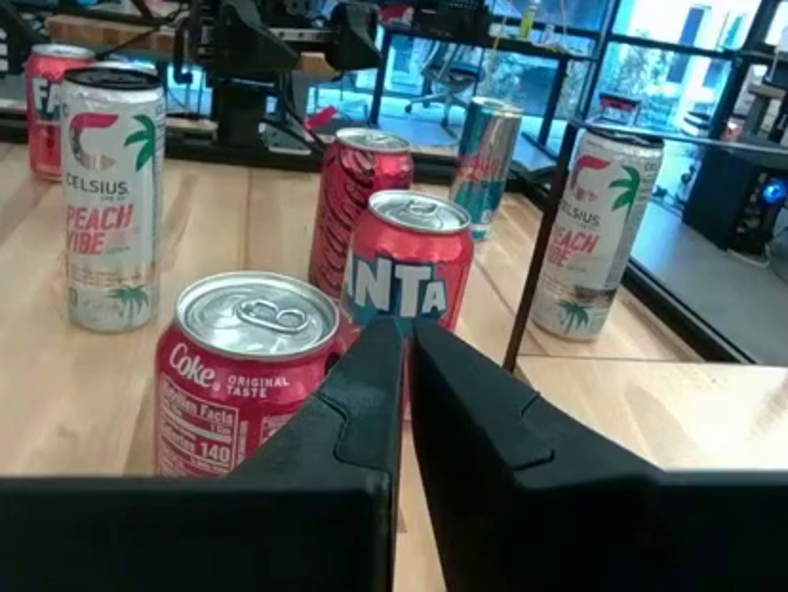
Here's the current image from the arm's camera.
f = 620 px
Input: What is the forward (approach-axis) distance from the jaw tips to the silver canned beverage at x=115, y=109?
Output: about 24.1 cm
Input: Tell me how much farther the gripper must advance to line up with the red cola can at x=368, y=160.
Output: about 32.0 cm
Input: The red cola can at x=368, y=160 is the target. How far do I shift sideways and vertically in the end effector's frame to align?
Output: left 0.6 cm / down 3.9 cm
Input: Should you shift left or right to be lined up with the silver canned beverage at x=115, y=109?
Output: left
